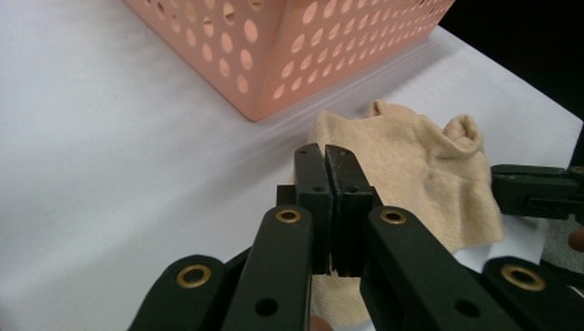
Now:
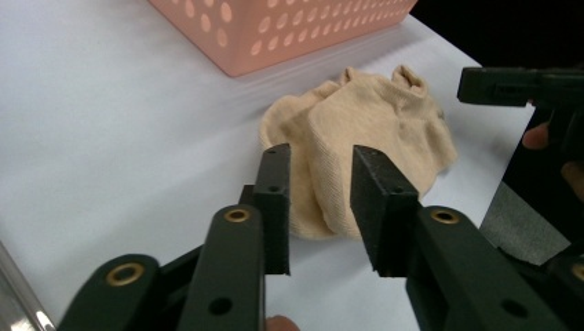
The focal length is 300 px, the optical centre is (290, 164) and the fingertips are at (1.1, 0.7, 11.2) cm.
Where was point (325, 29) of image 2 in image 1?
[351, 59]
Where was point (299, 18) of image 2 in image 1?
[324, 55]
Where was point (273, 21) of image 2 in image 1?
[297, 63]
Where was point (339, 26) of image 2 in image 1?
[365, 53]
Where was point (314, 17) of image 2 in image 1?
[340, 50]
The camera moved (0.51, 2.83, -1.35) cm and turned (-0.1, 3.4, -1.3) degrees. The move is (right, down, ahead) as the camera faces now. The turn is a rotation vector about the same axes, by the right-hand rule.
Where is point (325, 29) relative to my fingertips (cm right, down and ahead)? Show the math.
Same point in image 1: (351, 59)
Lens distortion: small
With the camera's turn undone = (351, 59) rotated by (0.1, -3.4, 1.3) degrees = (335, 61)
Shift in y = 61 - 29 = 32 px
Pixels from centre = 61 - 164 = -103 px
Depth = (focal length * move down - pixels from centre * move ahead) / shift = (300 * 2.83 - (-103) * (-1.35)) / 32 = (849 - 139.05) / 32 = 709.95 / 32 = 22.2 cm
Right of the camera = (x - centre x) * depth / focal length = (325 - 290) * 22.2 / 300 = 2.6 cm
Down from the camera = (y - centre y) * depth / focal length = (29 - 164) * 22.2 / 300 = -10.0 cm
From the fingertips = (right, down, depth) - fingertips = (2.6, -10.0, 22.2) - (1.1, 0.7, 11.2) = (1.5, -10.7, 11.0) cm
Is that point where the fingertips would close? no
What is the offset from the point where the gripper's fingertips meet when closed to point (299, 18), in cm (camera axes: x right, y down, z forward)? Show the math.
Same point in image 1: (324, 55)
Lens distortion: small
With the camera's turn undone = (324, 55) rotated by (0.1, -3.4, 1.3) degrees = (309, 56)
Shift in y = 56 - 18 = 38 px
Pixels from centre = 56 - 164 = -108 px
Depth = (focal length * move down - pixels from centre * move ahead) / shift = (300 * 2.83 - (-108) * (-1.35)) / 38 = (849 - 145.8) / 38 = 703.2 / 38 = 18.5 cm
Right of the camera = (x - centre x) * depth / focal length = (299 - 290) * 18.5 / 300 = 0.6 cm
Down from the camera = (y - centre y) * depth / focal length = (18 - 164) * 18.5 / 300 = -9.0 cm
From the fingertips = (right, down, depth) - fingertips = (0.6, -9.0, 18.5) - (1.1, 0.7, 11.2) = (-0.5, -9.7, 7.3) cm
Is that point where the fingertips would close? no
